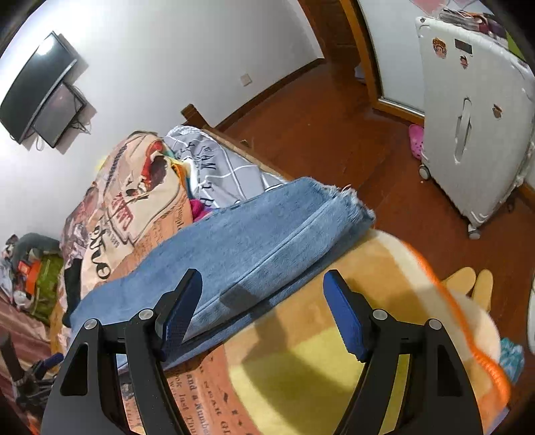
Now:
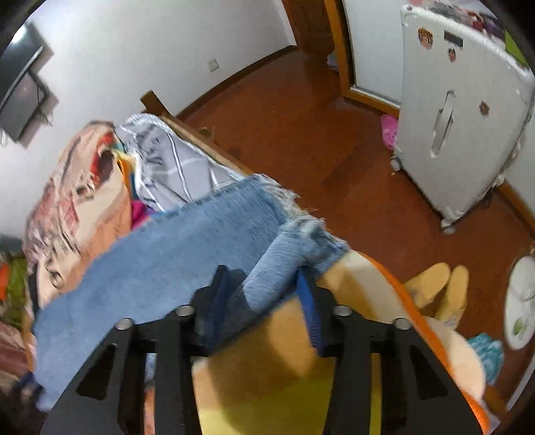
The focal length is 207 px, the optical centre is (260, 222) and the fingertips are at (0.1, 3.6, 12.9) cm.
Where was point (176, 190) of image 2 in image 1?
[231, 192]
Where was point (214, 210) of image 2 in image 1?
[273, 199]
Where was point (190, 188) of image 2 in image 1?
[244, 190]
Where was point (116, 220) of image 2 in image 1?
[176, 214]
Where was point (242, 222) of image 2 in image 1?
[299, 205]
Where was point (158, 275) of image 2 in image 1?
[229, 252]
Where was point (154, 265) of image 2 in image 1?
[225, 245]
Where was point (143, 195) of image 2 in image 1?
[200, 195]
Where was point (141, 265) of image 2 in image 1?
[212, 246]
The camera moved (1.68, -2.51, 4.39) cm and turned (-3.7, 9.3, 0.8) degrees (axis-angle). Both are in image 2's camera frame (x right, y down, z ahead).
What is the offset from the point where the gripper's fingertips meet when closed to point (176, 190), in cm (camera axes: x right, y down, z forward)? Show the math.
In image 1: (231, 192)
Lens distortion: too large to triangulate
Depth ≈ 25.8 cm
Right of the camera ≈ -11.3 cm
Down from the camera ≈ -4.2 cm
Offset = (right, down, depth) − fingertips = (-11.3, -4.2, 25.8) − (0.1, 3.6, 12.9) = (-11.4, -7.8, 12.9) cm
If I closed now, would that point be between the fingertips? no
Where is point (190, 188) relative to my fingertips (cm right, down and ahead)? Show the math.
In image 1: (244, 190)
Lens distortion: too large to triangulate
Depth ≈ 25.9 cm
Right of the camera ≈ -9.3 cm
Down from the camera ≈ -4.5 cm
Offset = (right, down, depth) − fingertips = (-9.3, -4.5, 25.9) − (0.1, 3.6, 12.9) = (-9.4, -8.1, 13.0) cm
If I closed now, would that point be between the fingertips? no
